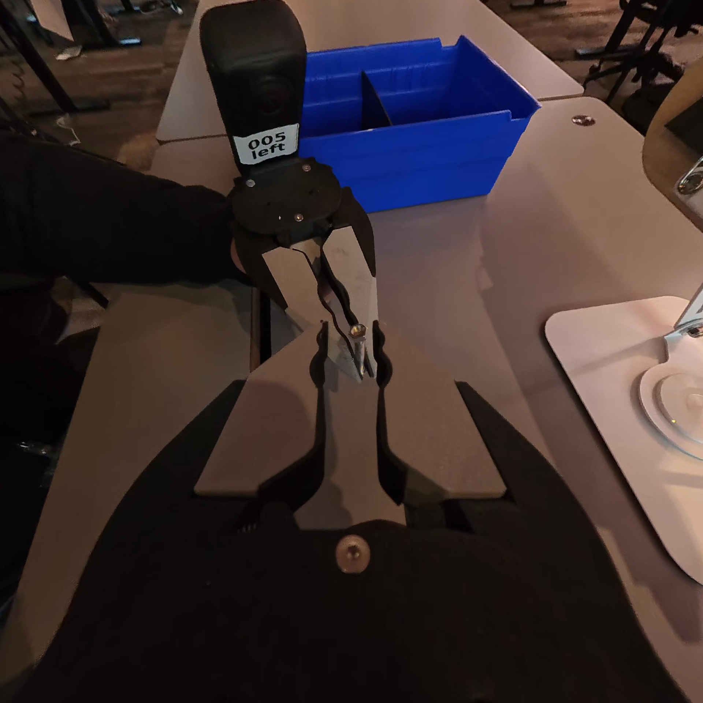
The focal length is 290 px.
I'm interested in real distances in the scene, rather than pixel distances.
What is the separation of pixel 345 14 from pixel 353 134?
2.659 feet

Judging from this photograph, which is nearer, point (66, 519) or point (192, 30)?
point (66, 519)

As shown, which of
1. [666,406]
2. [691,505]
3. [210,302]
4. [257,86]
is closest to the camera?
[257,86]

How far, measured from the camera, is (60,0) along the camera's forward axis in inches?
96.43

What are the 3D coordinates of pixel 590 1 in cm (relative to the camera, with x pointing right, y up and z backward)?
(239.9, 351.2, -296.1)

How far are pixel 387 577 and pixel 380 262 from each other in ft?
1.087

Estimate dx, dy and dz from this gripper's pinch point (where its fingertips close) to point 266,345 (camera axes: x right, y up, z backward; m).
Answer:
(-0.085, -0.008, -0.145)

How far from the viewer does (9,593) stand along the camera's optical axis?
336 mm

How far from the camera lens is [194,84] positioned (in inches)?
23.15

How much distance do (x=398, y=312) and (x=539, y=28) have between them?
13.343ft

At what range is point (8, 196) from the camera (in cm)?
27.9

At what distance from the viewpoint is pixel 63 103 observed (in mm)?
2115

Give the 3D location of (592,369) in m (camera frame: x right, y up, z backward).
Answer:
(0.219, -0.017, -0.269)

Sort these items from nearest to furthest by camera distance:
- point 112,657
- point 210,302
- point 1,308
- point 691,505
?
point 112,657 < point 691,505 < point 210,302 < point 1,308

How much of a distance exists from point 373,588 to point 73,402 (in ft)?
1.688

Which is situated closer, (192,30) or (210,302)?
(210,302)

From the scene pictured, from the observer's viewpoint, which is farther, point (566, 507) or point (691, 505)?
point (691, 505)

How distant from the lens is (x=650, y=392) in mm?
252

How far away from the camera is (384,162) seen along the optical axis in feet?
1.061

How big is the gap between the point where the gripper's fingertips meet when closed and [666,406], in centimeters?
27.9

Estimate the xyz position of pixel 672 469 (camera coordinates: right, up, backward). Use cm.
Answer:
(24.6, -9.1, -22.7)

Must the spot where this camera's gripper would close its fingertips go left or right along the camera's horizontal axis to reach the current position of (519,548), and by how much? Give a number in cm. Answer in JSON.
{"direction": "right", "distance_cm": 3.1}

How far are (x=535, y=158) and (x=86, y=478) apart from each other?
25.64 inches

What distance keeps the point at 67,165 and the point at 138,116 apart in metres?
2.669

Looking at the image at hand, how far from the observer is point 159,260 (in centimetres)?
30.8

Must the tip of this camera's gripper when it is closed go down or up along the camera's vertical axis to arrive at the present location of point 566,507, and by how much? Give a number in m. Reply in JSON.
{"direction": "down", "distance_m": 0.047}

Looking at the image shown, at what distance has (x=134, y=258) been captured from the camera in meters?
0.309
